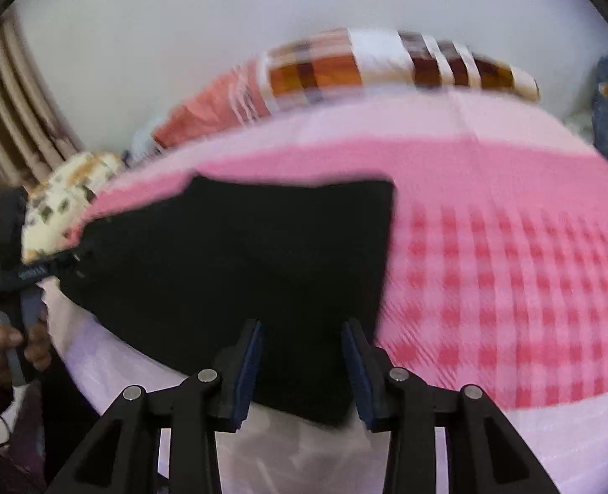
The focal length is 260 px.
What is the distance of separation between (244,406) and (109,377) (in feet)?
0.722

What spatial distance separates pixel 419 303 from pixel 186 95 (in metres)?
0.790

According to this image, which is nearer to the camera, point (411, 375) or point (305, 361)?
point (411, 375)

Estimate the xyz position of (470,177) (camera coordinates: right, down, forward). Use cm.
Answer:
(16.6, -7.1, 21.1)

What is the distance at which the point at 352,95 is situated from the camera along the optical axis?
40.8cm

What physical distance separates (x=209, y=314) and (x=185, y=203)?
180 mm

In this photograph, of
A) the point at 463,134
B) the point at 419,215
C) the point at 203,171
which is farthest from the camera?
the point at 203,171

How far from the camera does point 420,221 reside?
0.646ft

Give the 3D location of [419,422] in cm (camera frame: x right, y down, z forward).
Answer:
(3.1, 4.6, 5.2)

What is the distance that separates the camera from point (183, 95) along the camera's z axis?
2.004ft

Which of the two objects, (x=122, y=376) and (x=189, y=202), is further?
(x=189, y=202)

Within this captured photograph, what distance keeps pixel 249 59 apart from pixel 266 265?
59.1 cm

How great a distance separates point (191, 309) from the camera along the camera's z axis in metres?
0.192

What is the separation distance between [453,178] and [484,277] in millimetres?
116

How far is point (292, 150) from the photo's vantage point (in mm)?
348

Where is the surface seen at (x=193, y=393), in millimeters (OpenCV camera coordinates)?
(-33, 44, 64)

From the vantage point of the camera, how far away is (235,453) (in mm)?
117

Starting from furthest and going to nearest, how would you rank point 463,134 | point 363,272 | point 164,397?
point 463,134
point 363,272
point 164,397

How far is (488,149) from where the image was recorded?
0.232 meters

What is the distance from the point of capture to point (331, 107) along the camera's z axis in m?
0.430

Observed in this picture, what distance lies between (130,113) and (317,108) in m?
0.706

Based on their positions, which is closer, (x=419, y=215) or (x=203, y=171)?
(x=419, y=215)

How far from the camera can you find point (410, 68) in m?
0.347
